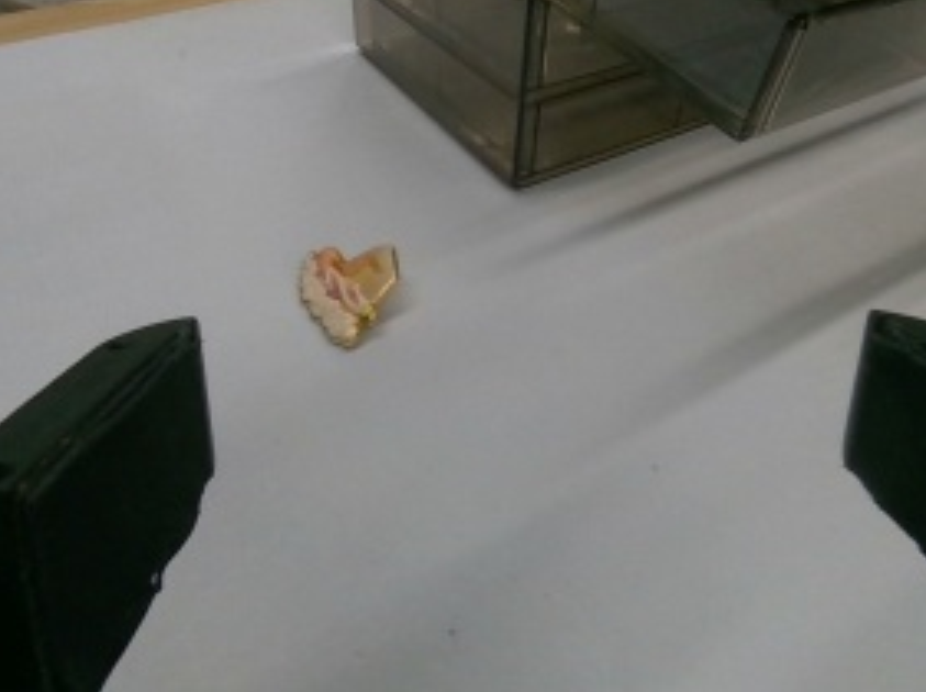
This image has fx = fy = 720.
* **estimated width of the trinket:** 2.6 centimetres
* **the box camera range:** 20.0 centimetres
